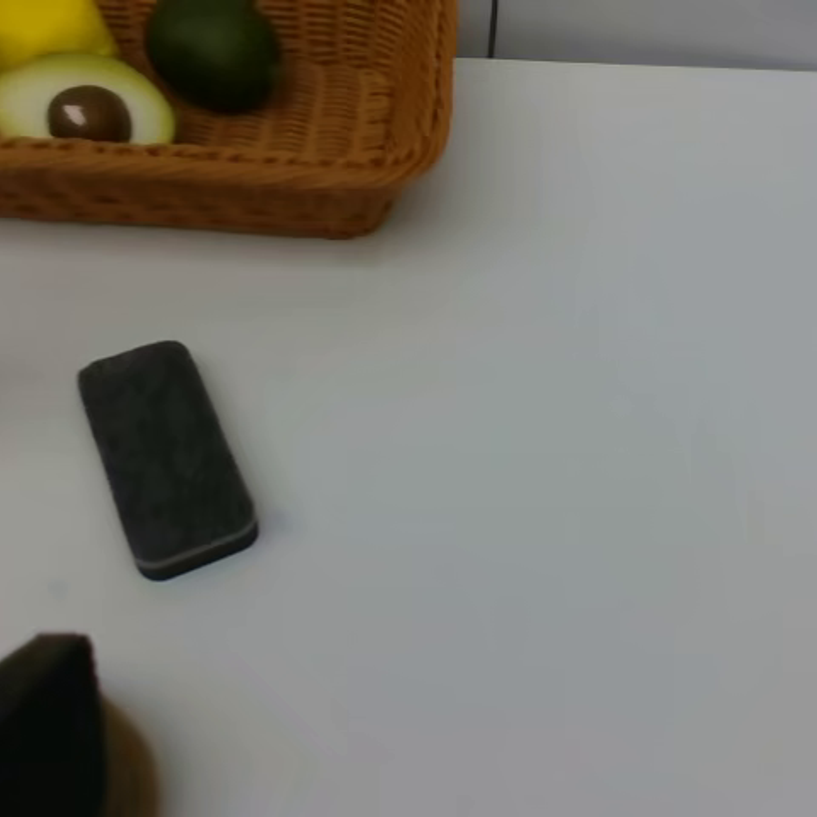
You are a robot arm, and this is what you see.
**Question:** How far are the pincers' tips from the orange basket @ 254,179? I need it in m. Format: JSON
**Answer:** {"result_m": 0.387}

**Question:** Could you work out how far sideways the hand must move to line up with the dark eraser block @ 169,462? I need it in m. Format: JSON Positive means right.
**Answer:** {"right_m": -0.120}

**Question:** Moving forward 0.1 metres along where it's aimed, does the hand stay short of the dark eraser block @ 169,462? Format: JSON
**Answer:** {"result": true}

